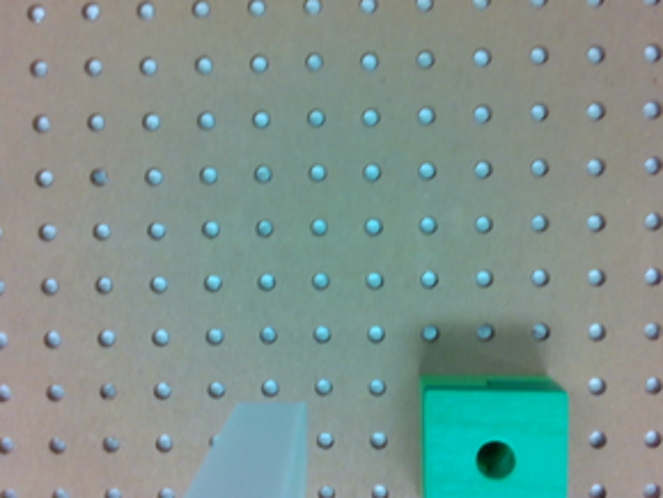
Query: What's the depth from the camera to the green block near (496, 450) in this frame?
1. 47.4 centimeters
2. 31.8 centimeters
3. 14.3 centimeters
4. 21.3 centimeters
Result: 2
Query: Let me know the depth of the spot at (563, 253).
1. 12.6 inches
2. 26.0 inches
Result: 1
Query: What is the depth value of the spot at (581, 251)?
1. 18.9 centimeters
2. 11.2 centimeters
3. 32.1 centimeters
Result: 3
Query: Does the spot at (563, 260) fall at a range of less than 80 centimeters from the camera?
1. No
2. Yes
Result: 2
